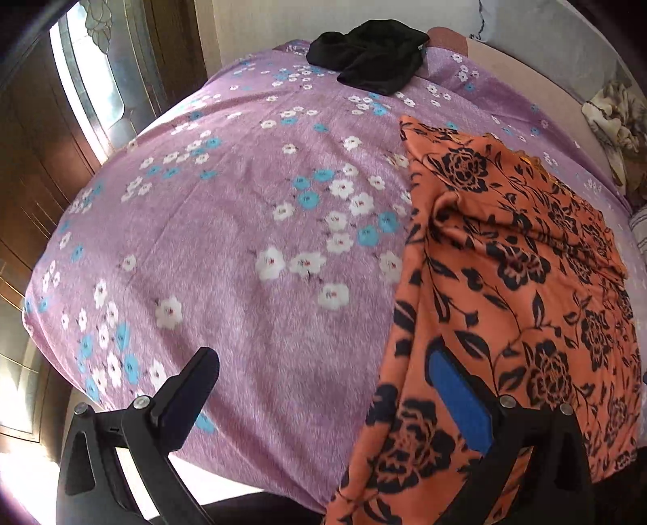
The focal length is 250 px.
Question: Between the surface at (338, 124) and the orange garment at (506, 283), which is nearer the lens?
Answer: orange garment at (506, 283)

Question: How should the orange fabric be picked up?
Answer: Pinch an edge and lift gently

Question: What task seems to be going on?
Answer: The robot seems to be handling or folding cloth items on a bed.

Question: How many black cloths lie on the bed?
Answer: Just one

